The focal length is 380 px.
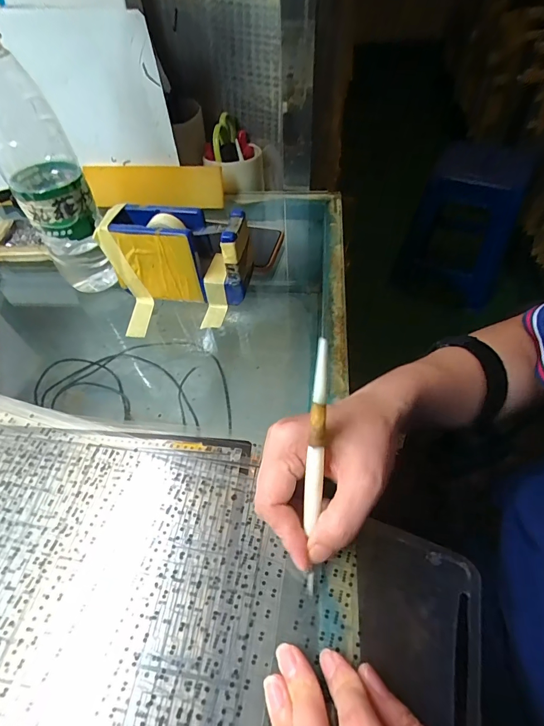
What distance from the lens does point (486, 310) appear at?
4.473 ft

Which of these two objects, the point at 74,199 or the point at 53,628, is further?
the point at 74,199

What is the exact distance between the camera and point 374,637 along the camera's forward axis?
0.211 meters

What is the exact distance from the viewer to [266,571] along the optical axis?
234 millimetres

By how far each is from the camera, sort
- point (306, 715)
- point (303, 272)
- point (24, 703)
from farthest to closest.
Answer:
point (303, 272), point (24, 703), point (306, 715)

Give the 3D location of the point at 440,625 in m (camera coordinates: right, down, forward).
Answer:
(0.099, 0.153, 0.220)

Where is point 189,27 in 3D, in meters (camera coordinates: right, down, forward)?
(-0.110, -0.445, 0.498)

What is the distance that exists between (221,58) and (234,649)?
64.7 centimetres

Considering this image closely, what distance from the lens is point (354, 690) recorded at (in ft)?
0.590

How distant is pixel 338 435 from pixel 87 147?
50.7cm

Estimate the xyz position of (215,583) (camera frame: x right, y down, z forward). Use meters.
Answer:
(-0.035, 0.134, 0.229)

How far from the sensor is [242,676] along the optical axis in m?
0.204

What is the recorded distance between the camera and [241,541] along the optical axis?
244mm

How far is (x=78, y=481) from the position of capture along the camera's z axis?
27.3 cm

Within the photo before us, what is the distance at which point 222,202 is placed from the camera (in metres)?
0.515

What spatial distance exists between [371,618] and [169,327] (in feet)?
1.615

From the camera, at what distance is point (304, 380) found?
53.4 cm

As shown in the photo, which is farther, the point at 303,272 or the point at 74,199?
the point at 303,272

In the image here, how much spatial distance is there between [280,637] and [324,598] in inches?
1.29

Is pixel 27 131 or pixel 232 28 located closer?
pixel 27 131

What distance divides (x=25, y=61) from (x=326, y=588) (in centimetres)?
59.0

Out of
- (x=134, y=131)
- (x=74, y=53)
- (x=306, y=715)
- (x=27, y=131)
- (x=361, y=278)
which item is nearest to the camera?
(x=306, y=715)

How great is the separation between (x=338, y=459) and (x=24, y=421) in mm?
257
